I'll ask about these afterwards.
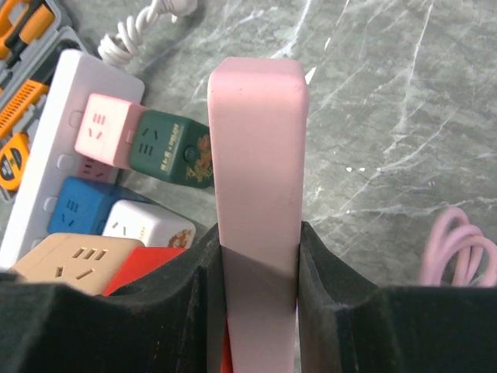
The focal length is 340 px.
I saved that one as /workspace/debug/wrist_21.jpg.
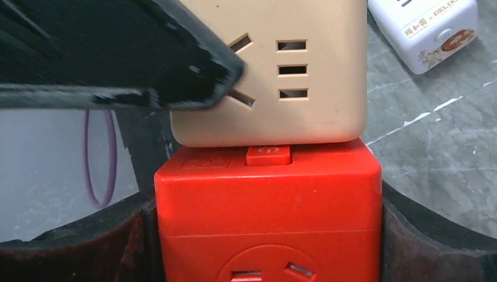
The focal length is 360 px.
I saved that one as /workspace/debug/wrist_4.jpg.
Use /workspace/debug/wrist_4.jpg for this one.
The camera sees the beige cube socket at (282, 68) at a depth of 94 millimetres.
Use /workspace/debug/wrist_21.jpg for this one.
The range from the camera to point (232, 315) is 128 millimetres.
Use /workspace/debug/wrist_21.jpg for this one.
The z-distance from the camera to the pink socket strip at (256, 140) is 95 millimetres.
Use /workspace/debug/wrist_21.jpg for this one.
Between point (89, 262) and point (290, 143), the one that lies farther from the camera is point (89, 262).
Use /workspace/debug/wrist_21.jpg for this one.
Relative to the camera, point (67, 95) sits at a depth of 317 millimetres.
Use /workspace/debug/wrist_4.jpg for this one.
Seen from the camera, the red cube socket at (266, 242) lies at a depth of 91 millimetres.
